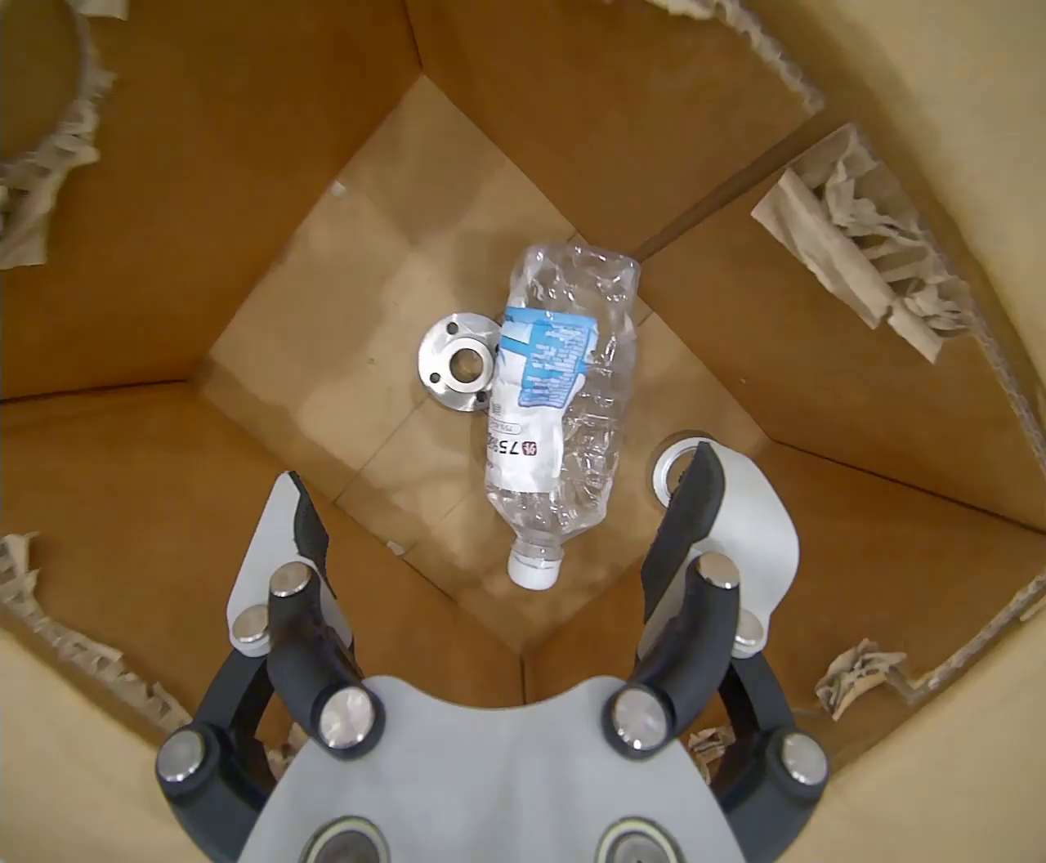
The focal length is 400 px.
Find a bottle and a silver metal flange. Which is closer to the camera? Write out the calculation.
Bottle: pixel (565, 360), depth ≈ 18.8 cm
Silver metal flange: pixel (455, 355), depth ≈ 23.8 cm
Comparison: 18.8 < 23.8
Answer: bottle
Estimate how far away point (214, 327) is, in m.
0.218
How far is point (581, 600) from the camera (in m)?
0.273
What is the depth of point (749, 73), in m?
0.079
